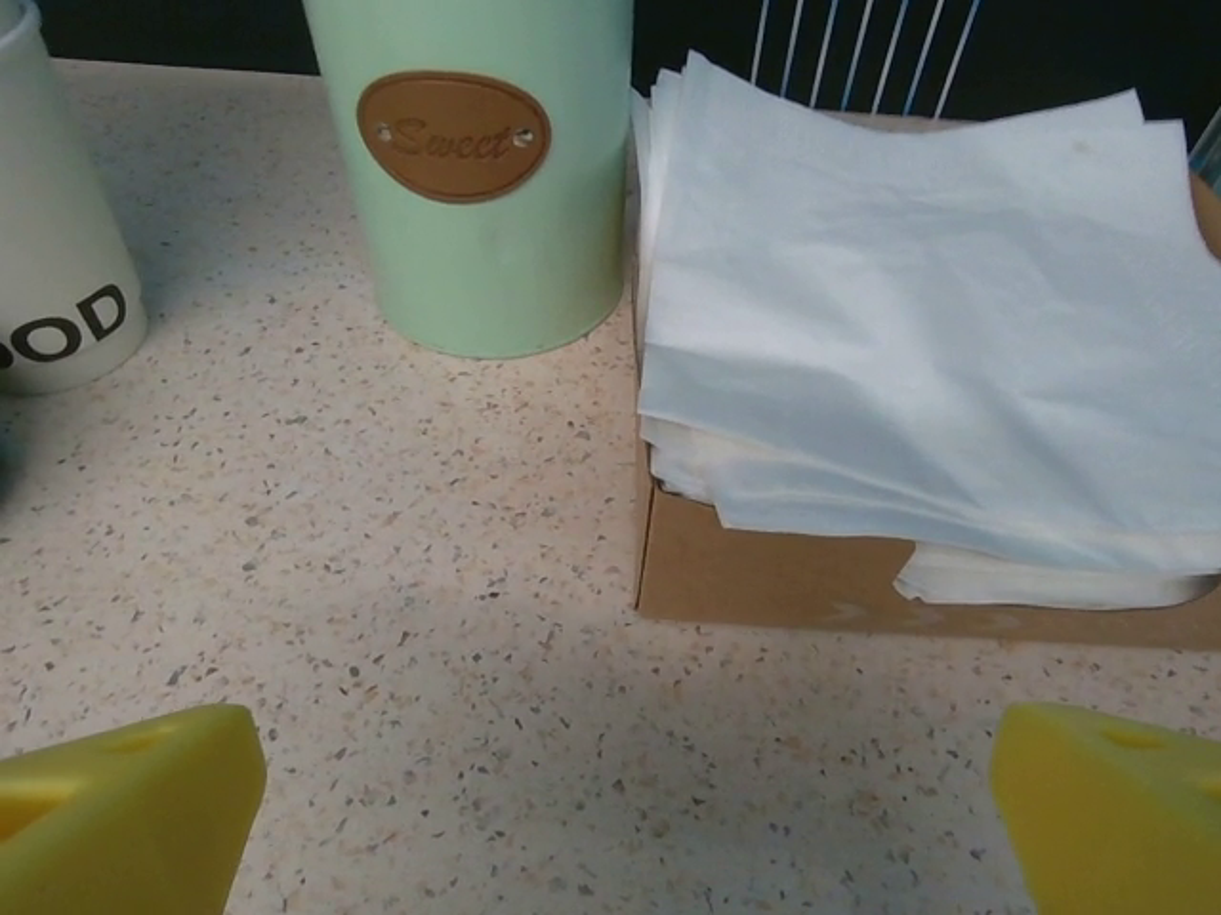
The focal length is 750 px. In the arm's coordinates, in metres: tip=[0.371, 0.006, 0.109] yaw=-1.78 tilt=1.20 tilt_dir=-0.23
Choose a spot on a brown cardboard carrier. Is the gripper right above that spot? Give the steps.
Brown cardboard carrier: at (706, 572)
Spot straight below the gripper: below the picture
Gap right in the picture ≈ 0.024 m
Gap up in the picture ≈ 0.073 m
Picture right, in the arm's axes = (cos(yaw), sin(yaw)) = (cos(-1.78), sin(-1.78)) = (-0.208, -0.978)
Picture up, in the arm's axes = (-sin(yaw), cos(yaw)) = (0.978, -0.208)
Move = gap right * picture right + gap up * picture up = 0.024 * (-0.208, -0.978) + 0.073 * (0.978, -0.208) = (0.066, -0.039) m
Goal = tip + move = (0.371, 0.006) + (0.066, -0.039) = (0.437, -0.033) m
Distance to move = sqrt(0.066^2 + (-0.039)^2) = 0.077 m
Lined up (within 0.02 m)? 0.077 >= 0.02, so no
